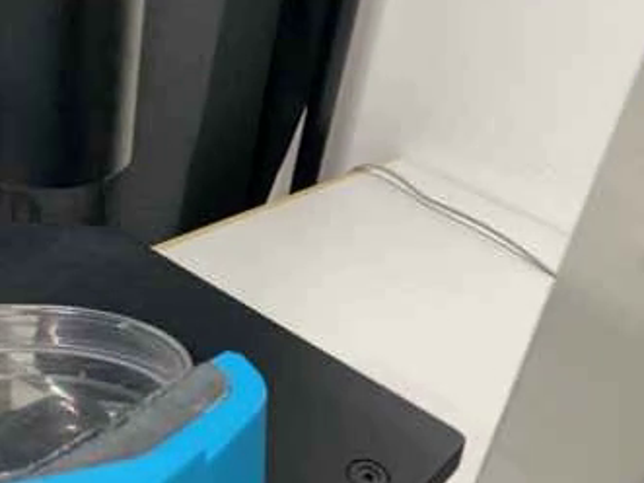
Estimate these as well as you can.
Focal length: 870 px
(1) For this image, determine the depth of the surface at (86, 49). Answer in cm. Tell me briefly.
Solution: In camera coordinates, the surface at (86, 49) has a depth of 17.3 centimetres.
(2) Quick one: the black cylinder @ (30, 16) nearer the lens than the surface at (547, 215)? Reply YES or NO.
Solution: YES.
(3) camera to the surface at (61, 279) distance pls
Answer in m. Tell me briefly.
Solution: The estimated depth of the surface at (61, 279) from the camera is 0.301 metres.
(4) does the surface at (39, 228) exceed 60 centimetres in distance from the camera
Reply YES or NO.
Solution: NO.
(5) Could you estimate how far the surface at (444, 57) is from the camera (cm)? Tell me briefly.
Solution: The surface at (444, 57) lies at roughly 92.7 centimetres from the camera.
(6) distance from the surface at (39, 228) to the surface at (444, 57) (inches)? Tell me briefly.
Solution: The straight-line distance between the surface at (39, 228) and the surface at (444, 57) is 26.3 inches.
